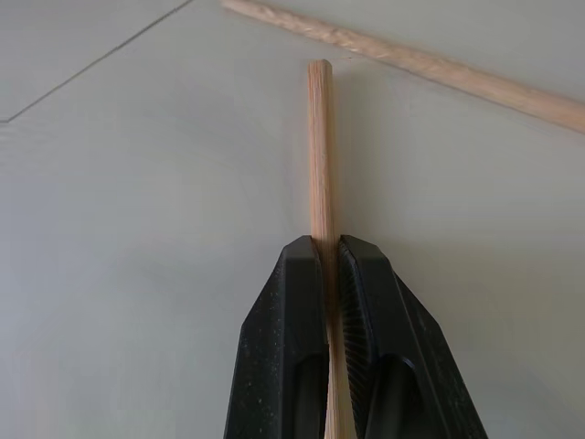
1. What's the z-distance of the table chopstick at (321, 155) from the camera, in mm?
104 mm
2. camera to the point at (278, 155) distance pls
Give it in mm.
111 mm
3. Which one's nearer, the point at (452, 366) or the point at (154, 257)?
the point at (452, 366)
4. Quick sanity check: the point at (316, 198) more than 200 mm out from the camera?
no
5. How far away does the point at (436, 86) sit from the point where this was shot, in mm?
111 mm
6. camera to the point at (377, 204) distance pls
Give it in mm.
103 mm
